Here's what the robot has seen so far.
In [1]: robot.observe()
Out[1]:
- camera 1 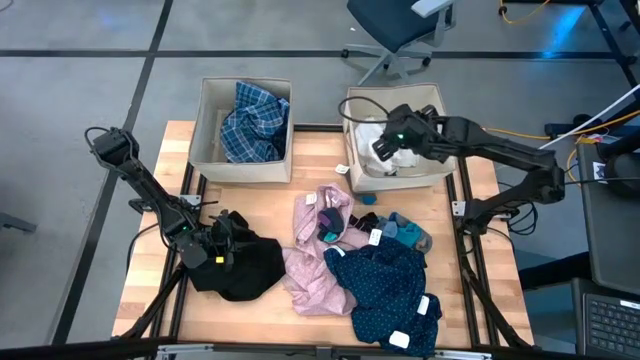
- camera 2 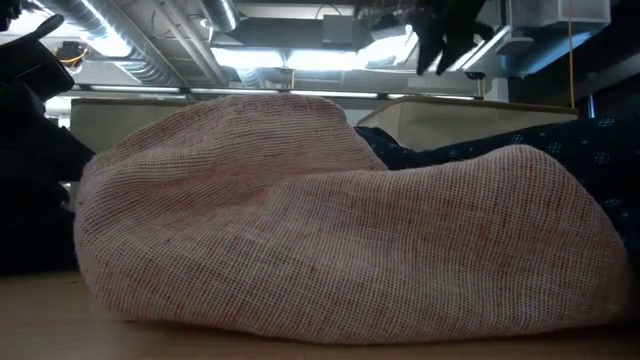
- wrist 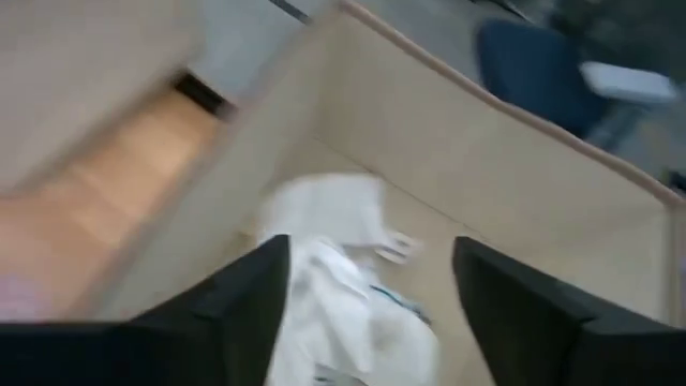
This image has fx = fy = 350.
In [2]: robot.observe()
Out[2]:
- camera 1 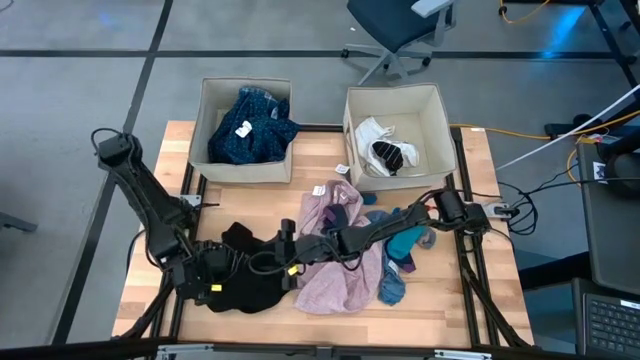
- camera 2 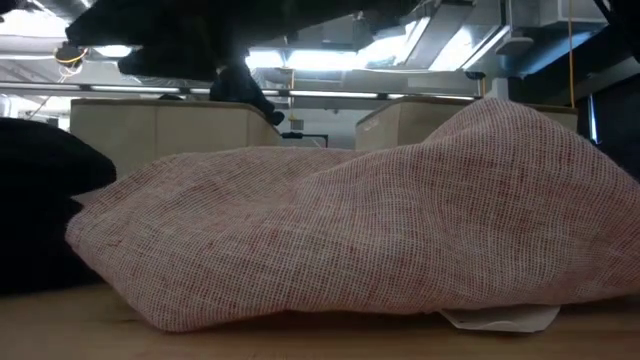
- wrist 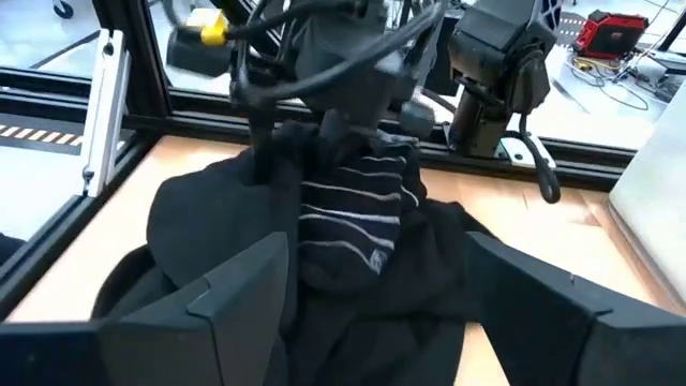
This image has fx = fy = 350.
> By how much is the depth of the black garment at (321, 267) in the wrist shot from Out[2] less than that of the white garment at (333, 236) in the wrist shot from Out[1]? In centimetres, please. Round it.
17
